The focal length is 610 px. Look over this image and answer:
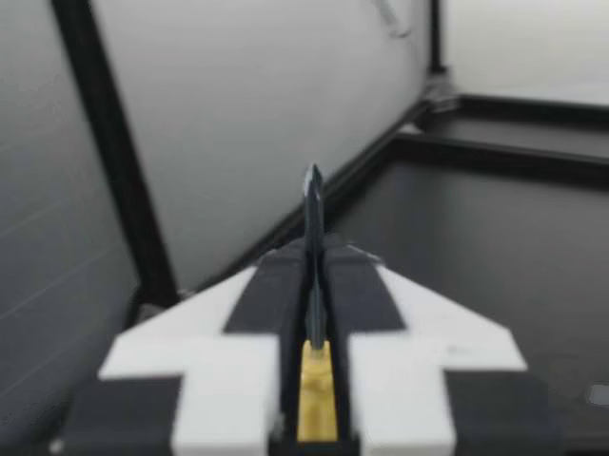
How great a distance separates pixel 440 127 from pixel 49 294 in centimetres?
54.7

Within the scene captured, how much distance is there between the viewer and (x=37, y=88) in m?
0.350

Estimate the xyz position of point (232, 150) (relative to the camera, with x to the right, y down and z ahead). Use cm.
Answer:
(-7.7, -6.3, 51.2)

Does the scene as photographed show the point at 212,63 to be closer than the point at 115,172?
No

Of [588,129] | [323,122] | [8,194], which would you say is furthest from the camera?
[588,129]

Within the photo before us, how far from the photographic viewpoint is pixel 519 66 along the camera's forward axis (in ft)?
2.783

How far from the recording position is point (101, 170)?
403mm

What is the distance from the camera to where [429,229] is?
578mm

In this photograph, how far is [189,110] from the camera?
0.457 m

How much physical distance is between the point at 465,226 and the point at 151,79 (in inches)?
12.43

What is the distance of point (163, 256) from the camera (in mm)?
451

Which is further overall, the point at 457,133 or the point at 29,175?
the point at 457,133

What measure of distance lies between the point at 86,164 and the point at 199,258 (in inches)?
5.54

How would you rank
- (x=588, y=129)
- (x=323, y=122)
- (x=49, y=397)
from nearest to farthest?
(x=49, y=397) < (x=323, y=122) < (x=588, y=129)

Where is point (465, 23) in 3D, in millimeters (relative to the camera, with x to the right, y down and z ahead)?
(195, -278, 834)

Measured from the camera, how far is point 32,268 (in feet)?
1.237

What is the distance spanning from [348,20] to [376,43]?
0.074 metres

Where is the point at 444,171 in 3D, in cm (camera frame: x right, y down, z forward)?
(13.6, -6.0, 68.3)

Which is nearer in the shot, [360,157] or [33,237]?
[33,237]

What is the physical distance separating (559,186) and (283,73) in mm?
306

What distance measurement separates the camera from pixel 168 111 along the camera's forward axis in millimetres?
439

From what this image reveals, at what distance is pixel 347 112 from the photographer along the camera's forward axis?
2.202 feet

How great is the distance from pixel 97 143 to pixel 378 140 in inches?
16.18
